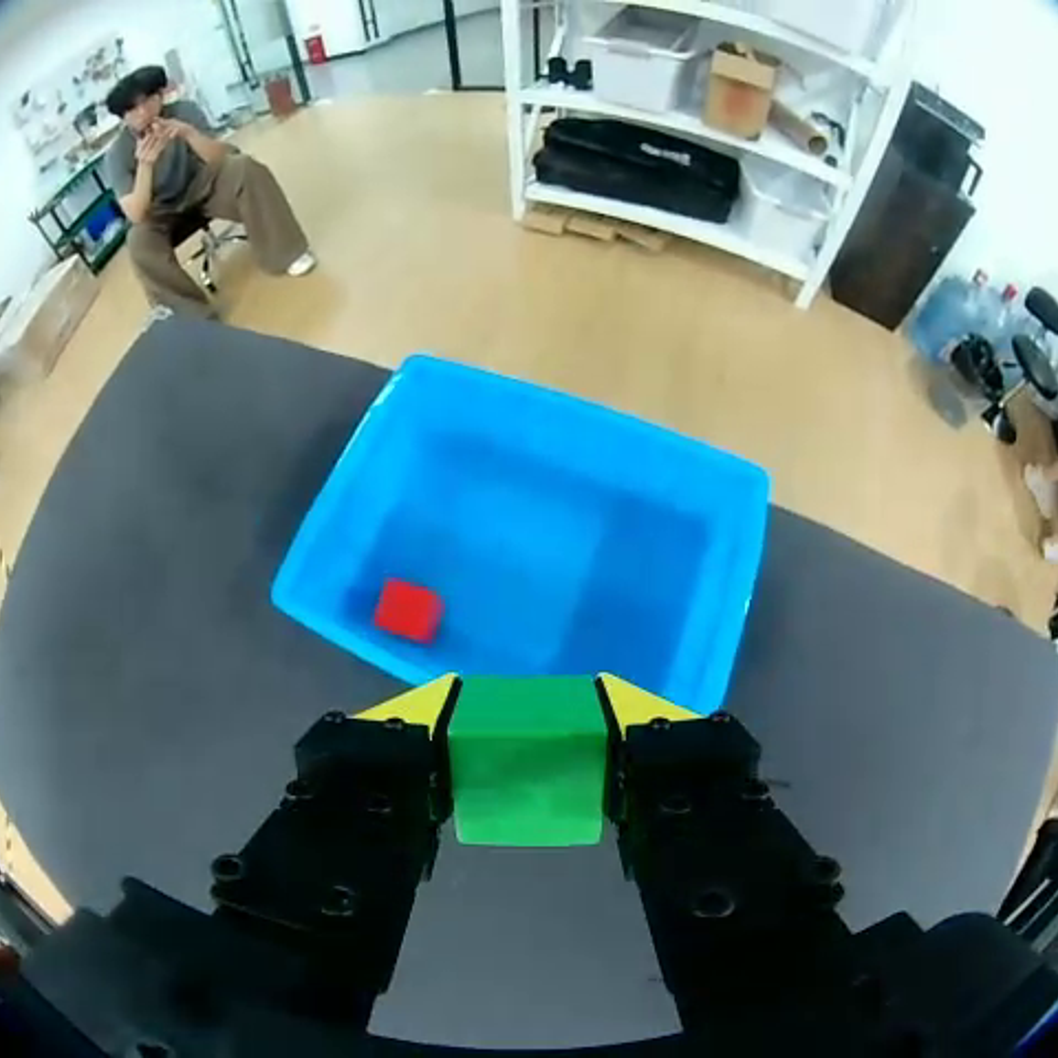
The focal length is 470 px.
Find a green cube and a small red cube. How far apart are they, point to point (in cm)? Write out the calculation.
Green cube: pixel (527, 739), depth ≈ 8.9 cm
Small red cube: pixel (408, 611), depth ≈ 24.7 cm
Difference in the image plane ≈ 7.1 cm
Depth difference = 24.7 − 8.9 = 15.8 cm
Straight-line distance = √(difference in the image plane² + depth difference²) = √(7.1² + 15.8²) = 17.3 cm
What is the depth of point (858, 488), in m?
1.09
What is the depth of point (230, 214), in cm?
111.2
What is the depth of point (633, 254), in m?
1.43
